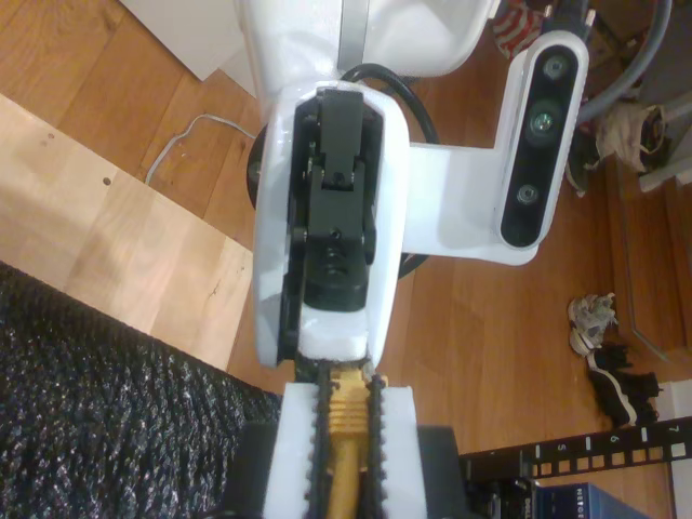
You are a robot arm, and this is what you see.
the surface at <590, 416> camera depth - 274.4 centimetres
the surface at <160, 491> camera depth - 48.2 centimetres
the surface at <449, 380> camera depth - 216.4 centimetres
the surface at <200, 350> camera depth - 64.9 centimetres
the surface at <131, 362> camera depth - 49.4 centimetres
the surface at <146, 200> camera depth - 66.9 centimetres
